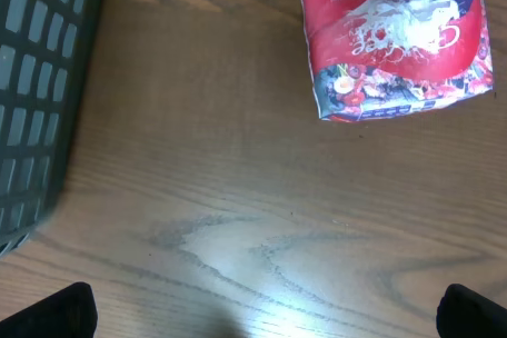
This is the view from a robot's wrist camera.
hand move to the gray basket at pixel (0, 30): 6.1 inches to the left, 2.3 inches up, 6.1 inches forward.
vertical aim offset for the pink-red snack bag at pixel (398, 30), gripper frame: 2.1 inches up.
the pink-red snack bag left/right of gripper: Right.
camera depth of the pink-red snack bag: 10.3 inches.
